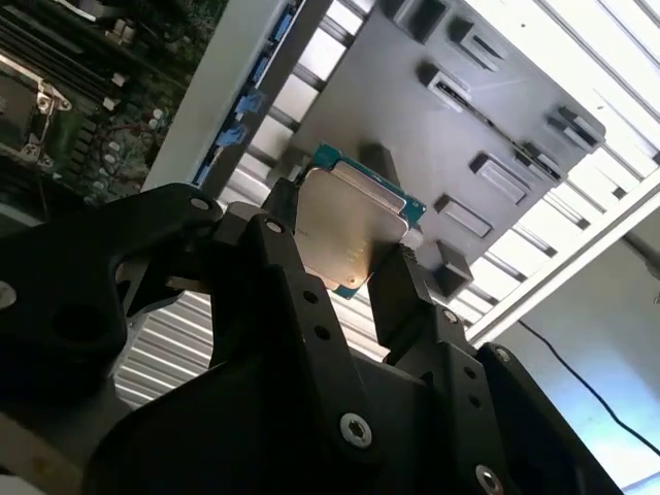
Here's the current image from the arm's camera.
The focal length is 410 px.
1. Find the distance between the surface at <361, 284> and the camera.
6.3 inches
2. checking depth order, the surface at <619, 296> or the surface at <568, 431> nearer the camera?
the surface at <568, 431>
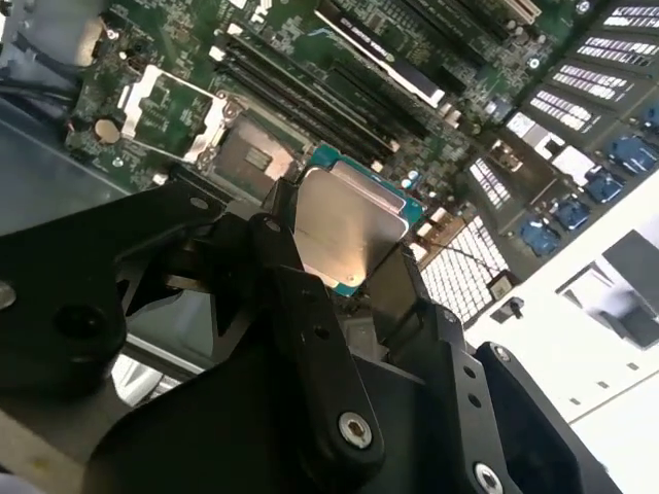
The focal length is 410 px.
3. Find the distance between the surface at <103, 51> and the camera.
12.0 inches
4. checking depth order, the surface at <311, 187> or the surface at <389, 28> nearer the camera?
the surface at <311, 187>
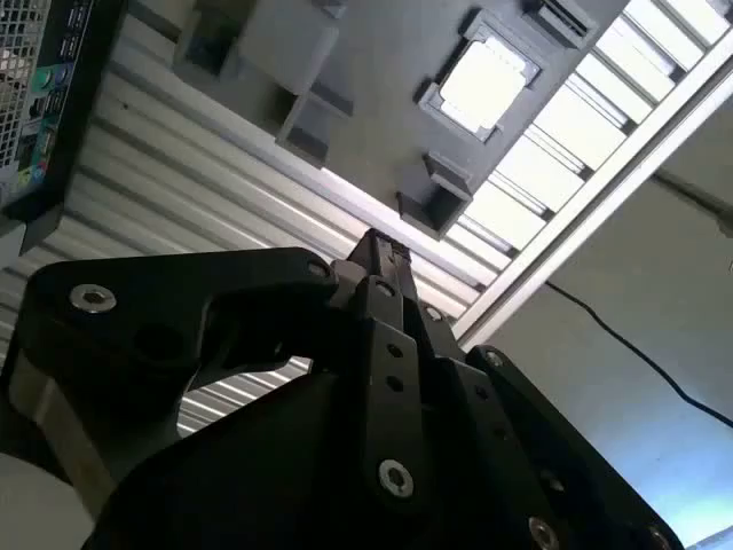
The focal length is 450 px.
5. Find the distance between the surface at <678, 175> and the camera.
22.6 inches
6. checking depth order, the surface at <580, 110> or the surface at <512, 386> nearer the camera?
the surface at <512, 386>
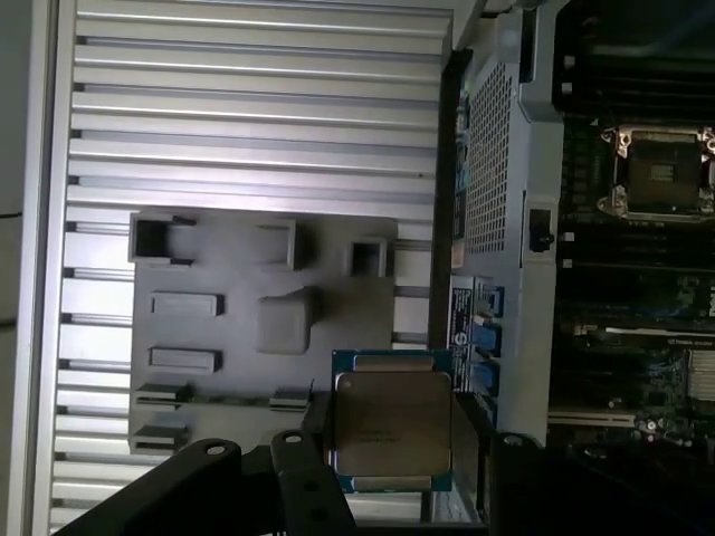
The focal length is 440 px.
7. Find the distance between the surface at <645, 403> and the camera.
14.0 inches
